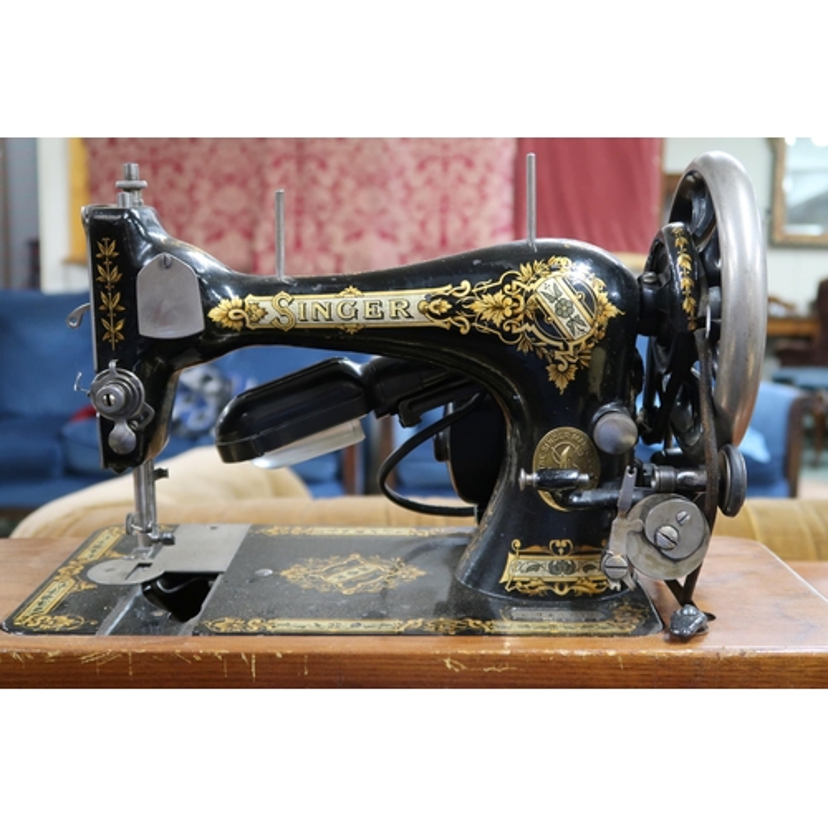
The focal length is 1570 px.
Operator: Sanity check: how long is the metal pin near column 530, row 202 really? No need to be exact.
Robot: Best guess, 57 mm.
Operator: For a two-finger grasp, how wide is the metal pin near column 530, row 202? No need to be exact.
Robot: Close to 5 mm.
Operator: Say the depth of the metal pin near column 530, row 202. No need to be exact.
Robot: Around 931 mm.
